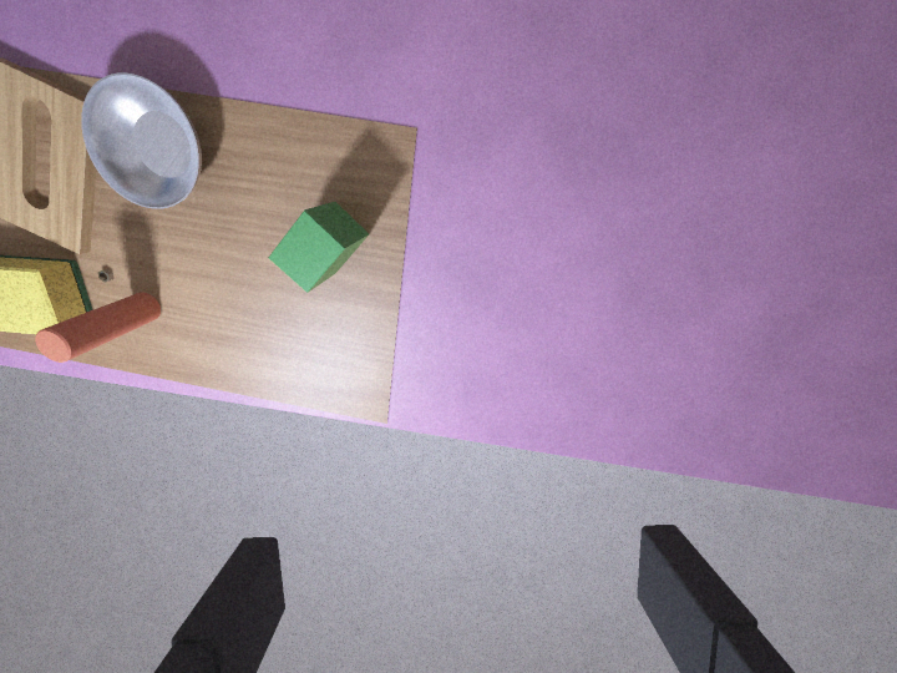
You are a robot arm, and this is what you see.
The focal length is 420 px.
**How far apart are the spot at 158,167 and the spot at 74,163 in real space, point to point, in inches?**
Around 2.6 in.

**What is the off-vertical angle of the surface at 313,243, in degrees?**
Around 90 deg.

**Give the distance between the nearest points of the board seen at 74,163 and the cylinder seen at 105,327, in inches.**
Around 1.9 in.

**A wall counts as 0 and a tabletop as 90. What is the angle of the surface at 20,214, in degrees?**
Around 90 deg.

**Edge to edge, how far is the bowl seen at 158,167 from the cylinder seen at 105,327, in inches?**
Around 3.3 in.

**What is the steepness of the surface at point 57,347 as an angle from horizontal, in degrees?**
Around 1 deg.

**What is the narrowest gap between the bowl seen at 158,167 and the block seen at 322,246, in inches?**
Around 3.0 in.

